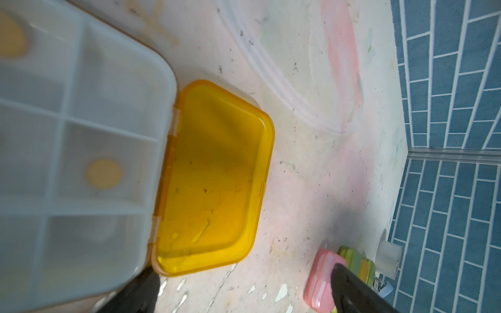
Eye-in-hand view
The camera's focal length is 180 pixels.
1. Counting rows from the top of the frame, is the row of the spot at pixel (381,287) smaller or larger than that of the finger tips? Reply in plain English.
The row number is larger for the spot at pixel (381,287).
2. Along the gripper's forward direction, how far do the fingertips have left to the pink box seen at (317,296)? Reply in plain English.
The approach-axis offset between the TCP and the pink box seen at (317,296) is 62 mm.
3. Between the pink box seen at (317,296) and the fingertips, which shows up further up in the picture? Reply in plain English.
In the picture, the fingertips appear further up.
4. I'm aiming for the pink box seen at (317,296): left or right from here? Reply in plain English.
Relative to the gripper, the pink box seen at (317,296) is on the right.
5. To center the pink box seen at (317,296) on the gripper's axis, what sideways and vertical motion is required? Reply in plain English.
To line the gripper up with the pink box seen at (317,296) in its own frame, it should move 89 mm right and 139 mm down.
